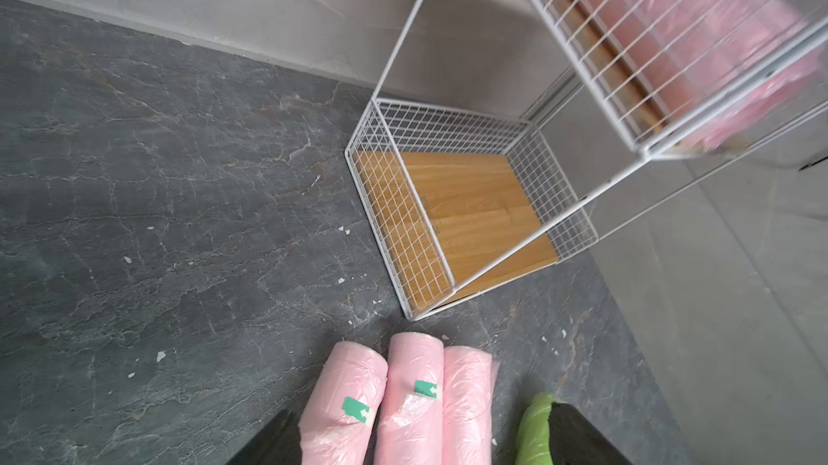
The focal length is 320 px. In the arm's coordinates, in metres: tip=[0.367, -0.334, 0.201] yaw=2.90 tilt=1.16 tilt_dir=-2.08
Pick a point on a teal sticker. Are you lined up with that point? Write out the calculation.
Teal sticker: at (356, 409)
Going straight down, the gripper lands at: (308, 457)
Offset right in the picture ≈ 0.026 m
Offset up in the picture ≈ 0.027 m
Picture right, in the arm's axes = (cos(yaw), sin(yaw)) = (cos(2.90), sin(2.90)) = (-0.971, 0.239)
Picture up, in the arm's axes = (-sin(yaw), cos(yaw)) = (-0.239, -0.971)
Move = offset right × picture right + offset up × picture up = 0.026 × (-0.971, 0.239) + 0.027 × (-0.239, -0.971) = (-0.032, -0.020) m
Goal = tip + move = (0.367, -0.334) + (-0.032, -0.020) = (0.335, -0.354) m
Length of the move = √((-0.032)² + (-0.020)²) = 0.038 m
Lined up (within 0.02 m)? 0.038 ≥ 0.02, so no
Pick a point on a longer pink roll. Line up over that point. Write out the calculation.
Longer pink roll: at (333, 433)
Going straight down, the gripper lands at: (308, 457)
Offset right in the picture ≈ 0.012 m
Offset up in the picture ≈ 0.012 m
Picture right, in the arm's axes = (cos(yaw), sin(yaw)) = (cos(2.90), sin(2.90)) = (-0.971, 0.239)
Picture up, in the arm's axes = (-sin(yaw), cos(yaw)) = (-0.239, -0.971)
Move = offset right × picture right + offset up × picture up = 0.012 × (-0.971, 0.239) + 0.012 × (-0.239, -0.971) = (-0.015, -0.009) m
Goal = tip + move = (0.367, -0.334) + (-0.015, -0.009) = (0.352, -0.343) m
Length of the move = √((-0.015)² + (-0.009)²) = 0.017 m
Lined up already (within 0.02 m)? 0.017 < 0.02, so yes
